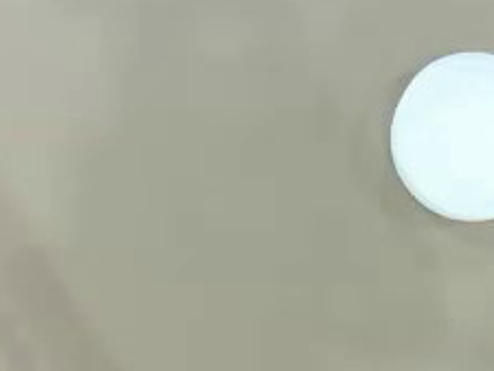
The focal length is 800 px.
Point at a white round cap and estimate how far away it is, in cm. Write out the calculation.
Pixel: (475, 119)
Opposite edges: (474, 53), (474, 220)
Size in the image = 220 - 53 = 167 px
Real size ≈ 5.3 cm
Distance = focal length × real size / size in the image = 800 × 5.3 / 167 = 25.4 cm
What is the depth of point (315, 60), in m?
0.258
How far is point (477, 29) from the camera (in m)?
0.254
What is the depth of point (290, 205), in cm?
25.3
